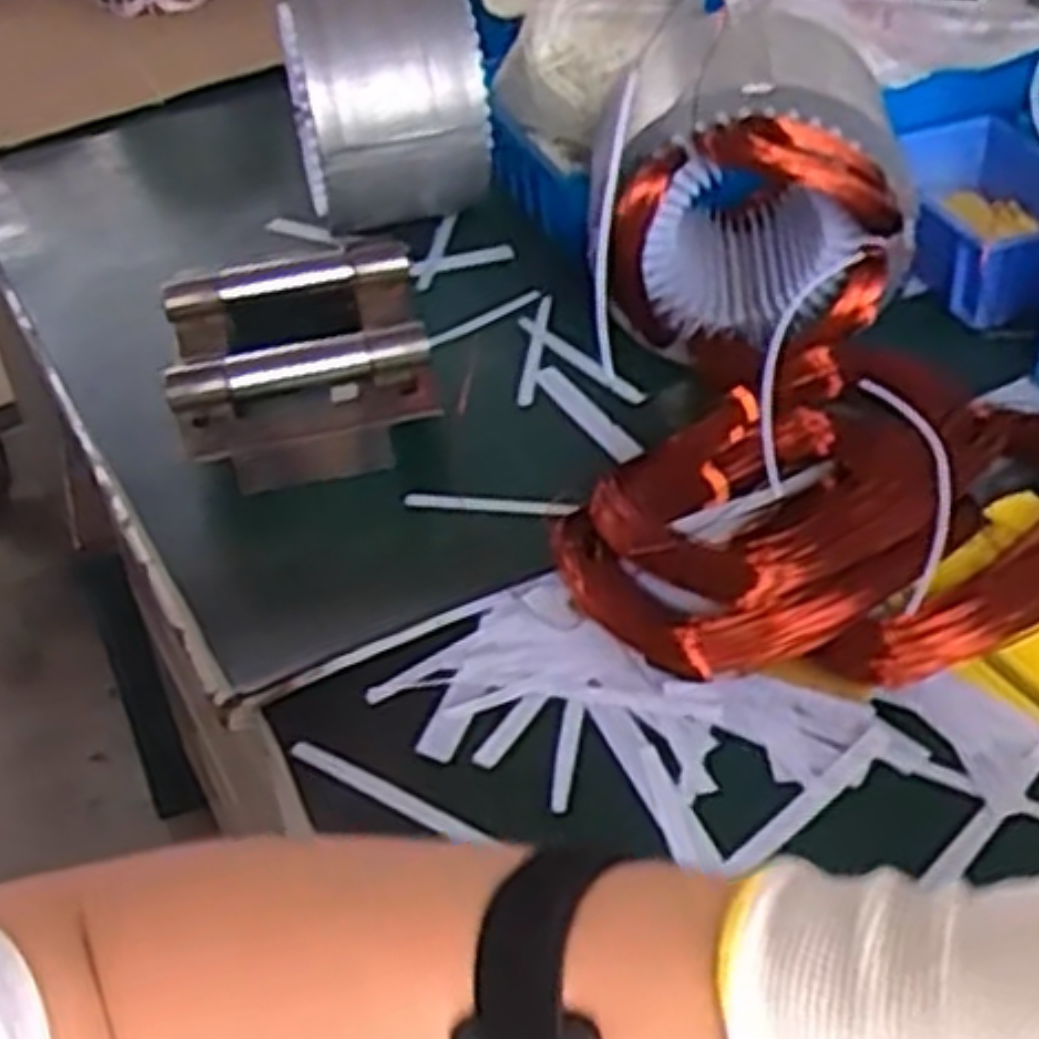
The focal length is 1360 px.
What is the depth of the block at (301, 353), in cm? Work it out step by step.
Edge pixels: (166, 399), (428, 345)
Actual size ≈ 14.2 cm
Size in the image = √((428 − 166)² + (399 − 345)²) = 268 px
Depth = focal length × actual size / size in the image = 1360 × 14.2 / 268 = 72.1 cm
